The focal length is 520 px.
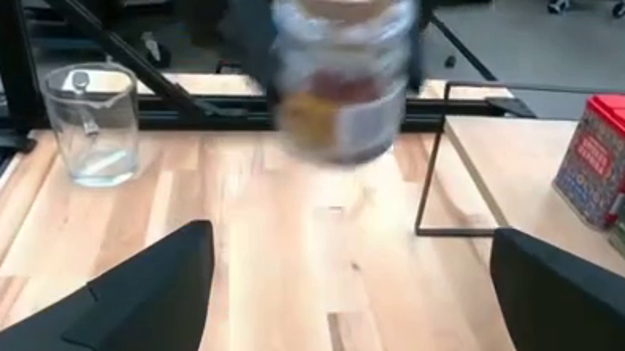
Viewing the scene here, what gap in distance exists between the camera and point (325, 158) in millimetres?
163

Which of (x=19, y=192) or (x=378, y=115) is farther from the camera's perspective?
(x=19, y=192)

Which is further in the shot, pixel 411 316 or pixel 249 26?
pixel 411 316

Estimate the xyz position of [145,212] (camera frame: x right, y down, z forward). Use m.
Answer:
(-0.189, 0.041, 0.579)

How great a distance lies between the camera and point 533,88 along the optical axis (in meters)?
2.687

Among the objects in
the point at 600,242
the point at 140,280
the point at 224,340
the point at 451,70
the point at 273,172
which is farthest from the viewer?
the point at 451,70

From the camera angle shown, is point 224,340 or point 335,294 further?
point 335,294

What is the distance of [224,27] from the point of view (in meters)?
0.192

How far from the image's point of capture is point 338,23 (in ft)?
0.436

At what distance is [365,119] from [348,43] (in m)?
0.027

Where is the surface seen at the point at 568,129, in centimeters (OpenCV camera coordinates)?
(25.4, -4.6, 50.9)

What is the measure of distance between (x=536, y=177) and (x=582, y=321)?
387mm

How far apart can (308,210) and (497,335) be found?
0.242m

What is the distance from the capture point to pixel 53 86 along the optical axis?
573 millimetres

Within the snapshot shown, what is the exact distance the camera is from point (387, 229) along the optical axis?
0.591 m

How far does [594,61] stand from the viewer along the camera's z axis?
10.844ft

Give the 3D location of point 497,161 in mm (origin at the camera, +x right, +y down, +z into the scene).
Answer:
(162, -13, 451)

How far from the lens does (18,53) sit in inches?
25.06

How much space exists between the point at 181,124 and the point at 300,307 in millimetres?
354

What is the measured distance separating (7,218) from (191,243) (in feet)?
1.821

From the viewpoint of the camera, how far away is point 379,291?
51.3 centimetres

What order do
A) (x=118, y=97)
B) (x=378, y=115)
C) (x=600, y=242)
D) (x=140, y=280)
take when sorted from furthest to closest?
(x=118, y=97)
(x=600, y=242)
(x=378, y=115)
(x=140, y=280)

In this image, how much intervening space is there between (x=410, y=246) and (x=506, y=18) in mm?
3779
